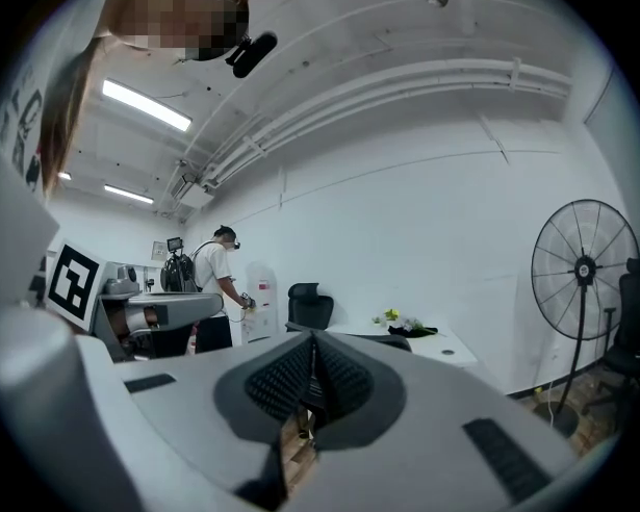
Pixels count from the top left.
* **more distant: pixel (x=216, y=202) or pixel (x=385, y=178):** pixel (x=216, y=202)
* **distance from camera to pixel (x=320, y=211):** 166 cm
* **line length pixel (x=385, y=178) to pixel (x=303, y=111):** 109 cm
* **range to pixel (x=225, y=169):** 215 cm
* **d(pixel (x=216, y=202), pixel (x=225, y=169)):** 137 cm
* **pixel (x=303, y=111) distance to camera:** 124 cm
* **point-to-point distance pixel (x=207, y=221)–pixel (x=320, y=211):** 321 cm
